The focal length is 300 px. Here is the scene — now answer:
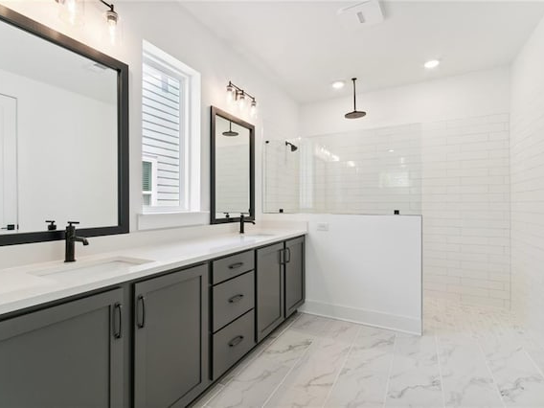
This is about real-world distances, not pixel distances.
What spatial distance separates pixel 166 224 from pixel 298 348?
4.61 feet

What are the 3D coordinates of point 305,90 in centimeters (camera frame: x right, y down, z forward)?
(44, -152, 404)

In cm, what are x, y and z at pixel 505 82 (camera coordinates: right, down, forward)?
(257, -134, 340)

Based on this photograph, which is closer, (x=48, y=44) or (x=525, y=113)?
(x=48, y=44)

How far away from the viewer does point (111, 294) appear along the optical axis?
1.19m

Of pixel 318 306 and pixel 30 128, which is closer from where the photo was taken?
pixel 30 128

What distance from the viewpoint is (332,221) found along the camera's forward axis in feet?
10.1

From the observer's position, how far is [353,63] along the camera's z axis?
10.8 ft

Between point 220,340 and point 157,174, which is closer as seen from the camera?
point 220,340

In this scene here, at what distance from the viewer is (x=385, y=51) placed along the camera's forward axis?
9.93 feet

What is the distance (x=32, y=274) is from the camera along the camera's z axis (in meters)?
1.28

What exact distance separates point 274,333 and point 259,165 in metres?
1.78

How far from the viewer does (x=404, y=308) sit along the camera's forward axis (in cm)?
275

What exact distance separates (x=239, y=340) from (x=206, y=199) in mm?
1188

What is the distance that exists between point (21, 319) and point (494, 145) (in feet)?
13.9

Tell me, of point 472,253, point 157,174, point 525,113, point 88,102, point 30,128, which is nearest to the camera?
point 30,128

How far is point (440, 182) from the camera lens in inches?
145

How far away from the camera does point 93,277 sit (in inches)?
47.0

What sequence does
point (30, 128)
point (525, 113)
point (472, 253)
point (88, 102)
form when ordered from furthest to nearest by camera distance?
point (472, 253)
point (525, 113)
point (88, 102)
point (30, 128)

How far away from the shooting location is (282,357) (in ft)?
7.25

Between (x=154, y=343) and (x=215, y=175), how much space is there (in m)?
1.63

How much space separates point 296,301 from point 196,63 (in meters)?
2.35

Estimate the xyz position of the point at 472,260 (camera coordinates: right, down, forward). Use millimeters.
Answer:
(2310, 658, 3533)
